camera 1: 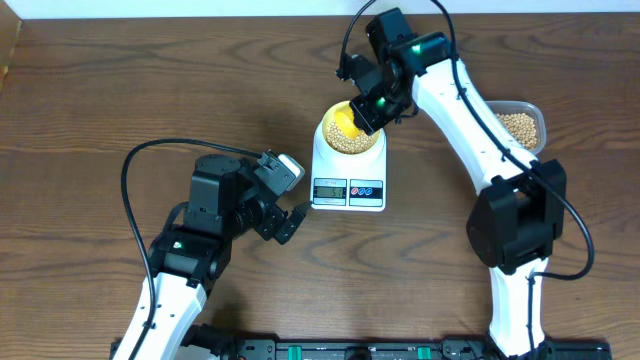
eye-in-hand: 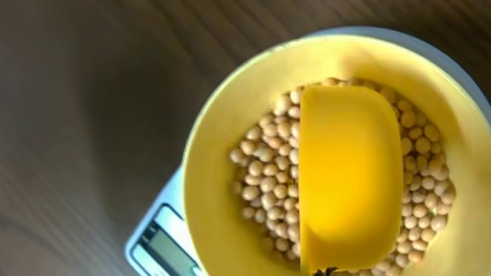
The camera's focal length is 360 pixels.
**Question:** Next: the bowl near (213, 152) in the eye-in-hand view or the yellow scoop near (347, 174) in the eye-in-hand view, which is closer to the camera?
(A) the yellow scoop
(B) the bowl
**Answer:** (A) the yellow scoop

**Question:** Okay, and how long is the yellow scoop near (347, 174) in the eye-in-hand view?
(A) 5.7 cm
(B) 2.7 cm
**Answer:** (A) 5.7 cm

